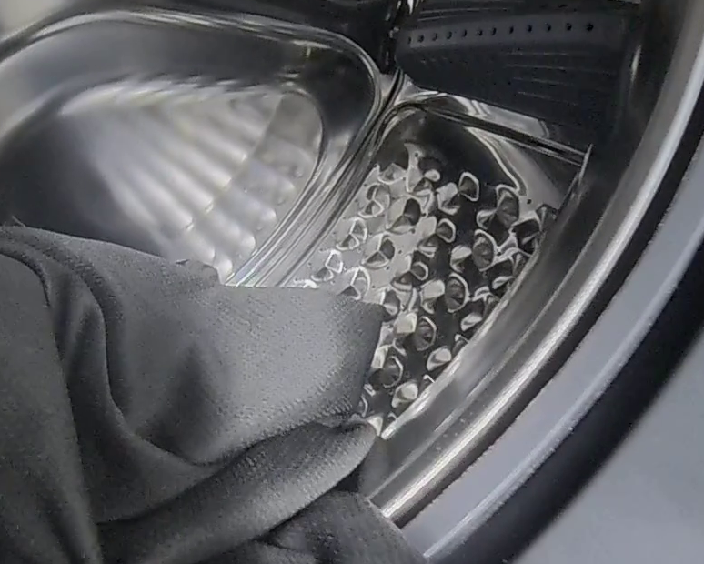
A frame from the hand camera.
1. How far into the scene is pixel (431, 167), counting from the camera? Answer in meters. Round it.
About 0.30m.
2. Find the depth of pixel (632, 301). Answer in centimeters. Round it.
Pixel (632, 301) sits about 11cm away.
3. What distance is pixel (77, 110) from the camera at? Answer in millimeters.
That's 211mm.
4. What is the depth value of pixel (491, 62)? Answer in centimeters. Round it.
I'd estimate 23cm.
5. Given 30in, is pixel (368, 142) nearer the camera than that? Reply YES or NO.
YES
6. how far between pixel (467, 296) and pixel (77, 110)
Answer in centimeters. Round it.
About 22cm.
